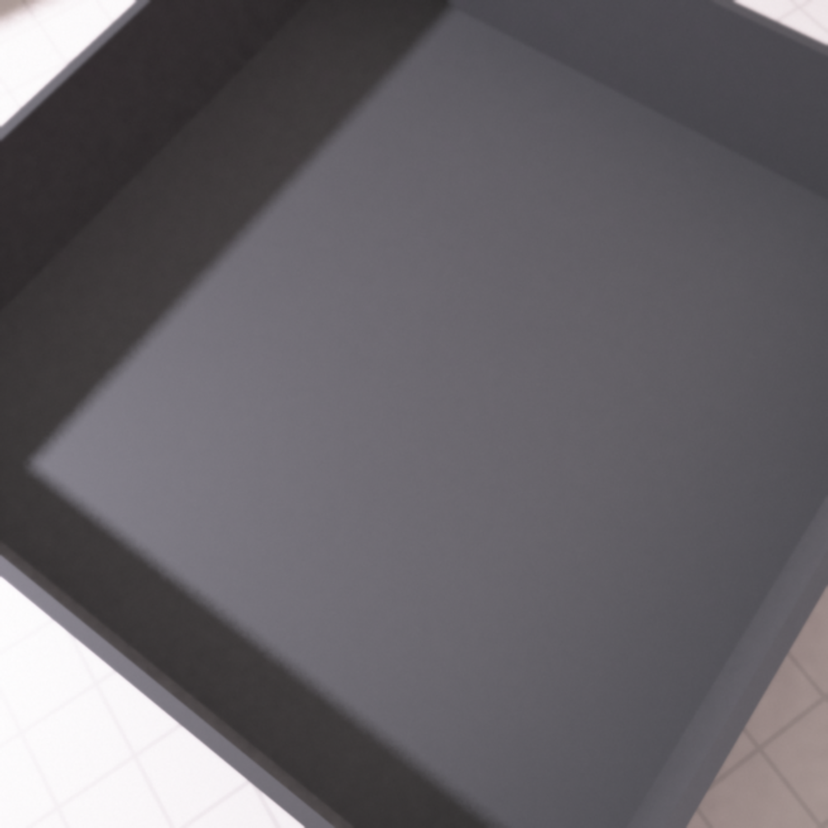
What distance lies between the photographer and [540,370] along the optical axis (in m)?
0.261

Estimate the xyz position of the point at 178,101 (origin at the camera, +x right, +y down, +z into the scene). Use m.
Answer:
(-0.068, -0.091, 0.289)

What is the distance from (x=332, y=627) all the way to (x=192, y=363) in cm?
8.1

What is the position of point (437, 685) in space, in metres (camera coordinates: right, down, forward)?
(0.005, 0.063, 0.230)

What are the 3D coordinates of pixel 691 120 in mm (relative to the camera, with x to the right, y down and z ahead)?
(80, -84, 287)

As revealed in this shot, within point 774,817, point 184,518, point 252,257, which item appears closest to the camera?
point 774,817

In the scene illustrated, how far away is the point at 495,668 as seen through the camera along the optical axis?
0.231 m

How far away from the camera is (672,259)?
27.3 cm

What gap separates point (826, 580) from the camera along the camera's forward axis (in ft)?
0.625

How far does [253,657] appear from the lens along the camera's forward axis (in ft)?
0.769

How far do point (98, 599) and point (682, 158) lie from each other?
7.82 inches

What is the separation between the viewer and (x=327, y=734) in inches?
8.93

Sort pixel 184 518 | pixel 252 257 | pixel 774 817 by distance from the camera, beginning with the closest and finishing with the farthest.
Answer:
pixel 774 817
pixel 184 518
pixel 252 257

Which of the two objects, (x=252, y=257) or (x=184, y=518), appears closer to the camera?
(x=184, y=518)

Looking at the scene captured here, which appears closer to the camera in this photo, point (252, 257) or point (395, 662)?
point (395, 662)

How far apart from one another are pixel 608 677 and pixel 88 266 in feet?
0.583

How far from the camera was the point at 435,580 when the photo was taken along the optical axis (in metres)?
0.240

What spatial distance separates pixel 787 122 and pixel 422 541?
0.147 meters

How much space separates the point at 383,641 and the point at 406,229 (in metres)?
0.115

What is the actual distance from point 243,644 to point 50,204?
0.424 feet

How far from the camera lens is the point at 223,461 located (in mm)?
255

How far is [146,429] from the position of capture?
25.9cm
